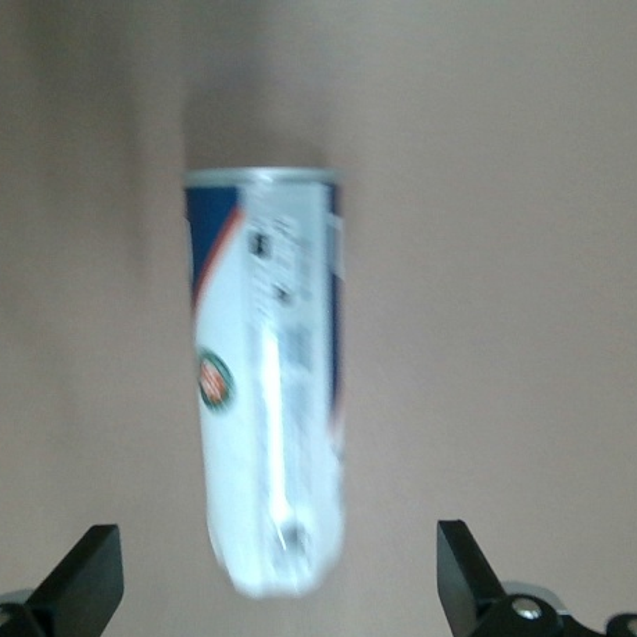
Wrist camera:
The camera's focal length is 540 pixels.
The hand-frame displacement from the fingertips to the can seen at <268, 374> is 0.9 cm to the left, 3.4 cm up and 7.6 cm forward.
